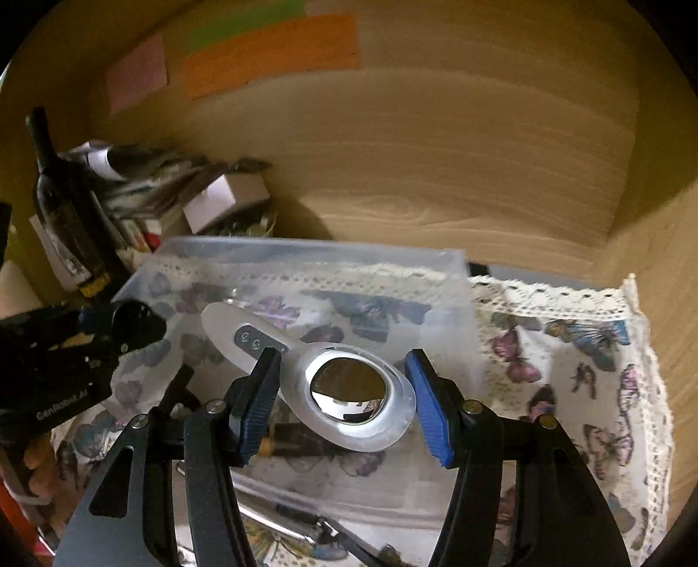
> how far apart the box seen at (306, 257) and the surface at (307, 306)
In millimetres, please.
Roughly 52 millimetres.
> Check whether the distance from the camera to the surface at (181, 134) is below 600 millimetres.
Yes.
> What is the distance between the camera and the box seen at (306, 257)? In millimetres, please.
Roughly 209 millimetres.
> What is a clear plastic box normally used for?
Storing and organizing things
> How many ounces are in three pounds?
There are 48 ounces in three pounds.
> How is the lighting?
Dim and warm, with darker corners
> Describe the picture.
A gripper with blue pads holds a white handheld device with a shiny round metal plate above a clear plastic box on a butterfly-patterned cloth.
> distance from camera to the surface at (562, 216)? In millimetres, please.
Roughly 221 millimetres.
